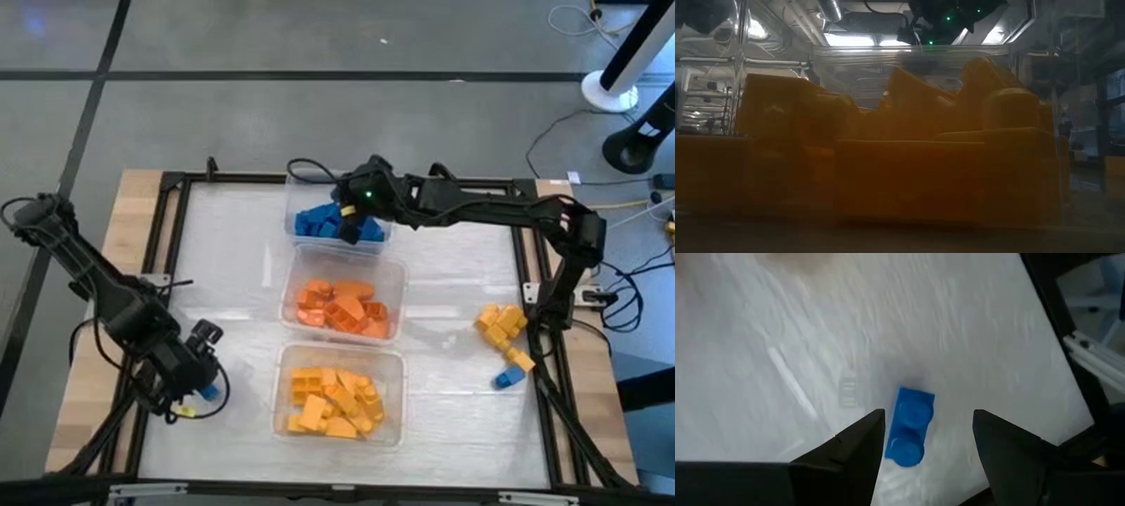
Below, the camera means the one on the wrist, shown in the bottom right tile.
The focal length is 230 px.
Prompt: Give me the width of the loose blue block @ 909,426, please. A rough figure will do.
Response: approx. 3 cm

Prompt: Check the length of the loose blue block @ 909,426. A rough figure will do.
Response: approx. 6 cm

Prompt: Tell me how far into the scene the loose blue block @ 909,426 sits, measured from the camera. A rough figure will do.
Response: approx. 19 cm

